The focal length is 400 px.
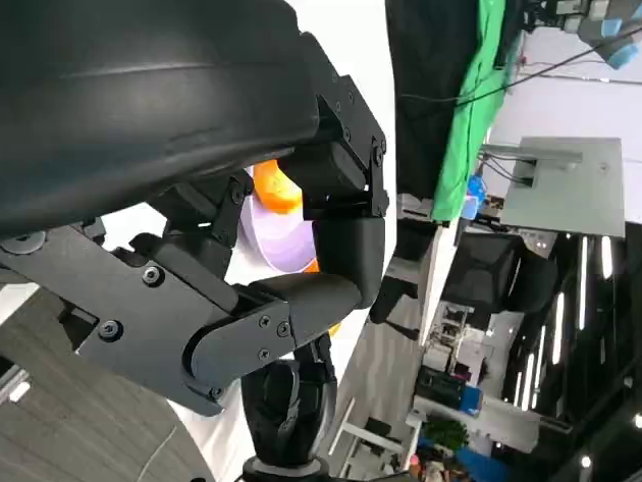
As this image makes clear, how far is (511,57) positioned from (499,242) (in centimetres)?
101.5

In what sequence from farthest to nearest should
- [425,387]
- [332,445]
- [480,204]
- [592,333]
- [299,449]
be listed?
1. [425,387]
2. [592,333]
3. [332,445]
4. [480,204]
5. [299,449]

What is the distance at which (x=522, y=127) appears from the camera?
2174 mm

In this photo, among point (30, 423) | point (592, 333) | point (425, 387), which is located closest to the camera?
point (30, 423)

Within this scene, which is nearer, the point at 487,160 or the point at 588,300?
the point at 487,160

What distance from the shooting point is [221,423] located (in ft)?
1.263

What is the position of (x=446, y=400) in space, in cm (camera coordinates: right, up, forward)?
(180.6, -230.9, 571.0)

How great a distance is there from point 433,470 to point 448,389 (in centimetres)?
215.2

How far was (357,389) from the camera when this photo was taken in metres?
3.643

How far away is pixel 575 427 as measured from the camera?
15.085 ft

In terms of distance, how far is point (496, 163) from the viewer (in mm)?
1635

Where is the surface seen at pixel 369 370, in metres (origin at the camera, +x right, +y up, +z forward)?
(0.463, -1.246, 3.838)

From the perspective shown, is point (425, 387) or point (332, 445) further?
point (425, 387)

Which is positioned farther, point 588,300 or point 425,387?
point 425,387

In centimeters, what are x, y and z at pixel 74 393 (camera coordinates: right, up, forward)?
(-70.7, -44.2, 114.6)

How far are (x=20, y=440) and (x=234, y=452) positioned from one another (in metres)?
0.947

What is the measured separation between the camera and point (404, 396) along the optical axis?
5.796 metres

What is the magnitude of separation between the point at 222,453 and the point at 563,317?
581.6 centimetres

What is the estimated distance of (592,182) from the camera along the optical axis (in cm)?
135.5

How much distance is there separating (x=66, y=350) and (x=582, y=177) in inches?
67.56

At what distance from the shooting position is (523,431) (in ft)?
17.174

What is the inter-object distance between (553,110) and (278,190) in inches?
87.11

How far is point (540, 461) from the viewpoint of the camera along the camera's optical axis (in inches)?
197.03
